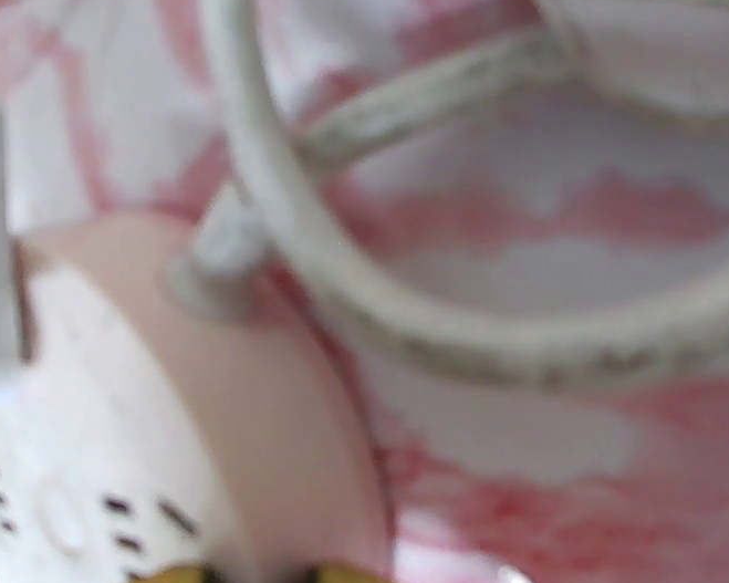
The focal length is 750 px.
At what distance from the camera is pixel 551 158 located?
8.4 centimetres

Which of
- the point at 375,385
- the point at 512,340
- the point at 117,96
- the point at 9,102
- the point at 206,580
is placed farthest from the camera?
the point at 9,102

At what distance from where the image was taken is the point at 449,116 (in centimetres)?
8.5

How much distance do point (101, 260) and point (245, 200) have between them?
0.024 metres

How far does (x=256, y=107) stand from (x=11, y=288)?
1.88 inches

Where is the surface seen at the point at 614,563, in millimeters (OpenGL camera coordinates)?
(34, -36, -89)

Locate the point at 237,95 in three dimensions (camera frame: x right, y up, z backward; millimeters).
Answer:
(-15, 23, -83)

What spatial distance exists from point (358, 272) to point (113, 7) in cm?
8.3

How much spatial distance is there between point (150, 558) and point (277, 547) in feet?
0.067

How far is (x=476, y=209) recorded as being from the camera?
0.092 metres

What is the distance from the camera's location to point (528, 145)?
86 millimetres

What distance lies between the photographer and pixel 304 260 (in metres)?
0.077

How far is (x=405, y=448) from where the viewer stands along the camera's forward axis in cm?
10.5

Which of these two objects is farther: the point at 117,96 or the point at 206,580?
the point at 117,96

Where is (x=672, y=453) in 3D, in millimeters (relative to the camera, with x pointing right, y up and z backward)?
(38, -20, -82)

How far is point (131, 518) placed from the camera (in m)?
0.097

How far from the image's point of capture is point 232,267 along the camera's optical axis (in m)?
0.095

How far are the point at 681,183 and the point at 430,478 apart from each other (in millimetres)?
54

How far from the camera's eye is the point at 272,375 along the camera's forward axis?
0.098 meters

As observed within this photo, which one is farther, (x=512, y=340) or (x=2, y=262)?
(x=2, y=262)

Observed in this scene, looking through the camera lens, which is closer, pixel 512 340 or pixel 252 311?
pixel 512 340

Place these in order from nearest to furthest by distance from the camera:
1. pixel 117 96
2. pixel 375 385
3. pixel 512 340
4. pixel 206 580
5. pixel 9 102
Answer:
pixel 512 340 → pixel 206 580 → pixel 375 385 → pixel 117 96 → pixel 9 102
